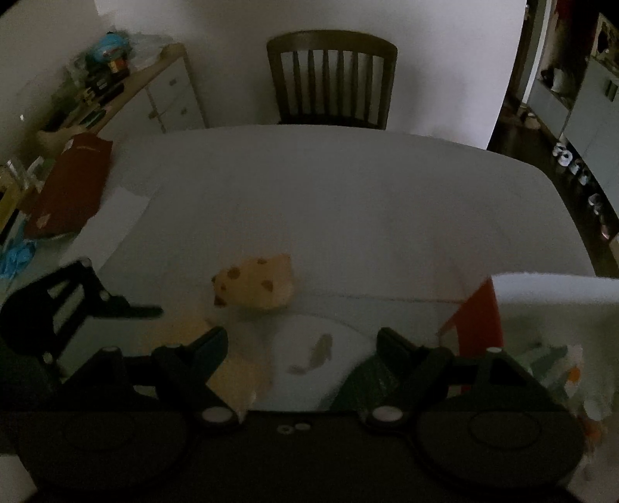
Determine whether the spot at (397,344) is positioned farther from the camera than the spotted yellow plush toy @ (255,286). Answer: no
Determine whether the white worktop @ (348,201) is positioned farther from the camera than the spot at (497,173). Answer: no
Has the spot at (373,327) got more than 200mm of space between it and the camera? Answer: yes
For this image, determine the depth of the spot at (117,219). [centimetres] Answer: Maybe 33.0cm.
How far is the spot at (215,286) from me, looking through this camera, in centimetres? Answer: About 23.0cm from the camera.
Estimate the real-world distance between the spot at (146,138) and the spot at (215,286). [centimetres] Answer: They're about 39.0cm apart.
